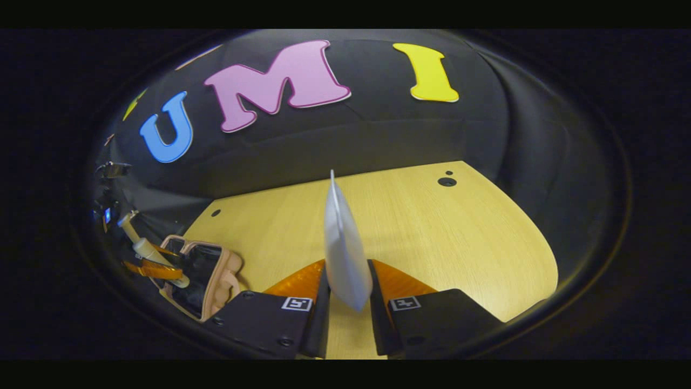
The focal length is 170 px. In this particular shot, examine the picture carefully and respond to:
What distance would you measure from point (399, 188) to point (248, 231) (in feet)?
1.478

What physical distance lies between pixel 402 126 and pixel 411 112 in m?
0.065

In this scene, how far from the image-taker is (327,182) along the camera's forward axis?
538mm

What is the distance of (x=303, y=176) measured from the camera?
545mm

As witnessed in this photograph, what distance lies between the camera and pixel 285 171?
52.0cm

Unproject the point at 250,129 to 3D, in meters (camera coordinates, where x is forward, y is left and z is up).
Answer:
(0.364, 0.283, 0.262)

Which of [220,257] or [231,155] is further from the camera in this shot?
[231,155]

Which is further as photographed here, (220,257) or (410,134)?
(410,134)

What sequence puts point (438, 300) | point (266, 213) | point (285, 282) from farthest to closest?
point (266, 213), point (285, 282), point (438, 300)

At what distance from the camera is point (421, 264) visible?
23.9cm

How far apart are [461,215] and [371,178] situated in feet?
0.964

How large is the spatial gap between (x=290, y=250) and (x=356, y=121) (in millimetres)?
411

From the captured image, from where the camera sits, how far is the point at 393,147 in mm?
465

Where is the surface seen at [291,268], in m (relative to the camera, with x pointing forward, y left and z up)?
(0.292, 0.108, -0.139)

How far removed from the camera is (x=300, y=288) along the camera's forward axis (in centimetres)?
9.2

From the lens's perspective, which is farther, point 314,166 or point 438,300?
point 314,166

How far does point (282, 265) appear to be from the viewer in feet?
0.993

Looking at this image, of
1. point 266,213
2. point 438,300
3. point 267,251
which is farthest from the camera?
point 266,213

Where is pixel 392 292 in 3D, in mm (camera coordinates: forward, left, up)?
(87, -30, -61)

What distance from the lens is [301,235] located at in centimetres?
36.7

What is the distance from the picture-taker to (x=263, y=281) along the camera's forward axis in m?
0.273

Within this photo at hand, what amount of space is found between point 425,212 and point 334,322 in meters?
0.302

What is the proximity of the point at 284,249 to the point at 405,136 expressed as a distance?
1.596 feet
